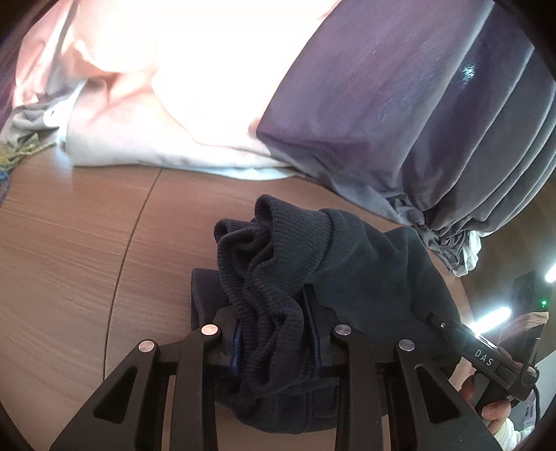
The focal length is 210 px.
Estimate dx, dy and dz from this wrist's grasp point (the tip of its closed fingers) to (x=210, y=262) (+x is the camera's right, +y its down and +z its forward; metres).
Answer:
(-0.072, -0.004, 0.093)

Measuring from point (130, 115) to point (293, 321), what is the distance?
1.096 feet

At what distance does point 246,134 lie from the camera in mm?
331

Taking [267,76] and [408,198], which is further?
[408,198]

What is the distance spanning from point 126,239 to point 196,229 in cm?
8.6

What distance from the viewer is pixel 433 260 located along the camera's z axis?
20.13 inches

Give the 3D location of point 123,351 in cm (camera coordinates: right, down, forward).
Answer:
(-13.3, 10.2, 12.8)

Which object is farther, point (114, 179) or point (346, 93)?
point (346, 93)

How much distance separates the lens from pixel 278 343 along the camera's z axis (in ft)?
0.28

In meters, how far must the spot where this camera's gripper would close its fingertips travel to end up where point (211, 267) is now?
0.11

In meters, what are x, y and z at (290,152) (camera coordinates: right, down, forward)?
(0.025, -0.147, 0.364)

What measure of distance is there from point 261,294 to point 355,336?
1.88 inches

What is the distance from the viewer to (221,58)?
210 mm

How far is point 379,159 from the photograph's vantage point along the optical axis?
0.35 metres

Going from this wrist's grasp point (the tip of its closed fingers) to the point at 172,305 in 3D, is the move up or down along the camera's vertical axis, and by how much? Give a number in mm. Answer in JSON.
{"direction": "down", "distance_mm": 33}

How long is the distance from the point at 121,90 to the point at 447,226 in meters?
0.83

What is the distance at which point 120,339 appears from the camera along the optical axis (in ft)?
0.44

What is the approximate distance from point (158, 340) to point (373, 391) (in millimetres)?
176

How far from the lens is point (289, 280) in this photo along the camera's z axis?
0.360ft

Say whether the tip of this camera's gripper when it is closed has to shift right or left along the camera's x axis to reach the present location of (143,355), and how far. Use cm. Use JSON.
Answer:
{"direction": "left", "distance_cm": 4.9}

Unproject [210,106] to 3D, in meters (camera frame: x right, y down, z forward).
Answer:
(-0.100, -0.194, 0.272)

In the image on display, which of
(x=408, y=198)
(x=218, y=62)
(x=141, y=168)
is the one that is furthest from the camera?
(x=408, y=198)

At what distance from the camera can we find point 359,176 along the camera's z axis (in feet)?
1.42

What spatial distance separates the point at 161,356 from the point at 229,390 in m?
0.05

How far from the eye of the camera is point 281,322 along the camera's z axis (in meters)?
0.09

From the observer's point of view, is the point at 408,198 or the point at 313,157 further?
the point at 408,198

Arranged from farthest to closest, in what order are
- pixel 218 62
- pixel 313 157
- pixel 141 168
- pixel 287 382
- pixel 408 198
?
pixel 408 198, pixel 313 157, pixel 141 168, pixel 218 62, pixel 287 382
